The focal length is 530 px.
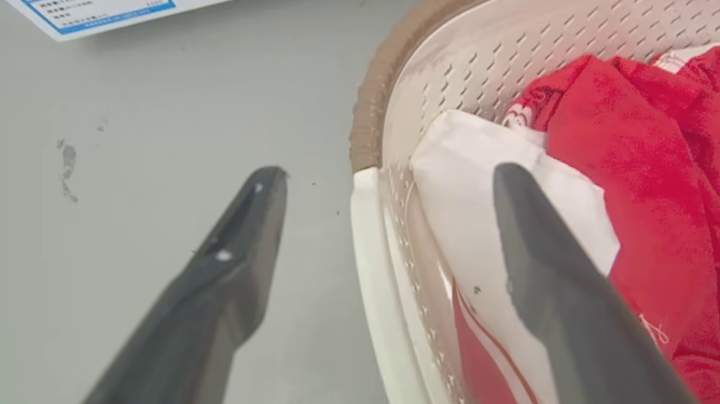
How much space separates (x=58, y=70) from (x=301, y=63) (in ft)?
0.560

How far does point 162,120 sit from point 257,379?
0.179 meters

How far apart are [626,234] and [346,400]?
0.184 metres

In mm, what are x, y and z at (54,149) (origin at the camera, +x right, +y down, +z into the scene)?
(-204, -36, 365)

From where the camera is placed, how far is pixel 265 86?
36.0cm

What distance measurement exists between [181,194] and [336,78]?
0.127 meters

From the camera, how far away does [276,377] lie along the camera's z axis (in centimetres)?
32.7

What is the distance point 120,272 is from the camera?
0.346 meters

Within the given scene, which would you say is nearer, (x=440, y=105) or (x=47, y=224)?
(x=440, y=105)

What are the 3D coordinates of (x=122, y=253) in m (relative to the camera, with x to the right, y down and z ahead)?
(-0.149, 0.032, 0.348)

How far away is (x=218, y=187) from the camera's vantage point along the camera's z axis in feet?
1.151

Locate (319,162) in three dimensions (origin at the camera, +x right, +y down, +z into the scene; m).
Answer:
(-0.026, -0.026, 0.348)

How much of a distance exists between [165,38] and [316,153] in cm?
13.9

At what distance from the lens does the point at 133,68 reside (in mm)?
371

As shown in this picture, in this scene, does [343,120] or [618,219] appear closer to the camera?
[618,219]

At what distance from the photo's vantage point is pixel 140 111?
14.36 inches

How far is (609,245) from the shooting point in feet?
0.861

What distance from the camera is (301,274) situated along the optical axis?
1.104ft

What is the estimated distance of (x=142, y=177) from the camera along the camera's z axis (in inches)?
14.04

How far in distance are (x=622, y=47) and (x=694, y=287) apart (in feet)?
0.459
